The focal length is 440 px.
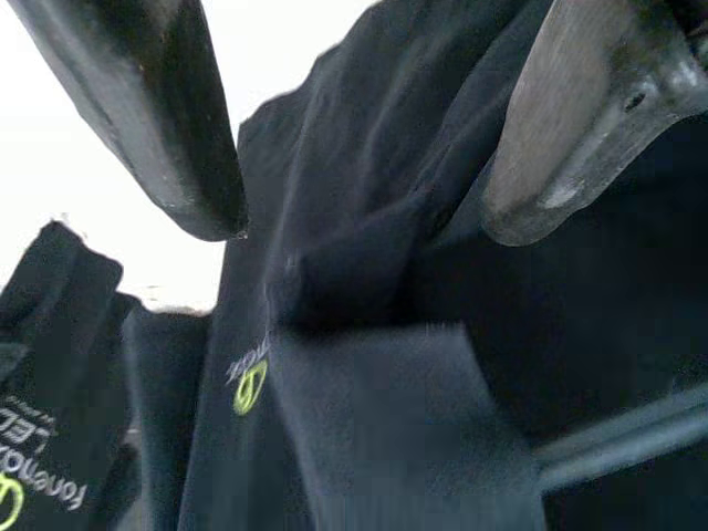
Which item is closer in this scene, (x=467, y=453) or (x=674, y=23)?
(x=674, y=23)

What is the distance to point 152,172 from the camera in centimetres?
6.7

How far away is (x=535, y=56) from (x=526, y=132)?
1.2 cm

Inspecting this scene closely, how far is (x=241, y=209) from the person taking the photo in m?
0.101

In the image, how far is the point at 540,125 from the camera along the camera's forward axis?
2.90 inches

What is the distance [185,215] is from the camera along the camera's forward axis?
8.2 cm

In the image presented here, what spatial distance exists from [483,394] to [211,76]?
0.076 m

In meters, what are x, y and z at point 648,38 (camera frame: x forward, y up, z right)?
(0.056, 0.030, 0.037)

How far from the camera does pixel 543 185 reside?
77 millimetres

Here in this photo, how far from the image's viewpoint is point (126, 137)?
2.43 inches

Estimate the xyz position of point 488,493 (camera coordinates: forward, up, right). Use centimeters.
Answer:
(7.6, -3.8, 2.3)

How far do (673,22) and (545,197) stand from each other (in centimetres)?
3.0

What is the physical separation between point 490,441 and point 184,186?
0.070 m

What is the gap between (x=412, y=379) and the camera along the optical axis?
3.56 inches

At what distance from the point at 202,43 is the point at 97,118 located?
0.063ft

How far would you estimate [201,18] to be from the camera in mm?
67

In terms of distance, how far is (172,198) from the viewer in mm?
75

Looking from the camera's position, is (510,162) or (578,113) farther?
(510,162)

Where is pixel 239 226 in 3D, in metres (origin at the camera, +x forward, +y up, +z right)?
(0.101, 0.010, -0.027)

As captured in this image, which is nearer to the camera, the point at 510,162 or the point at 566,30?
the point at 566,30
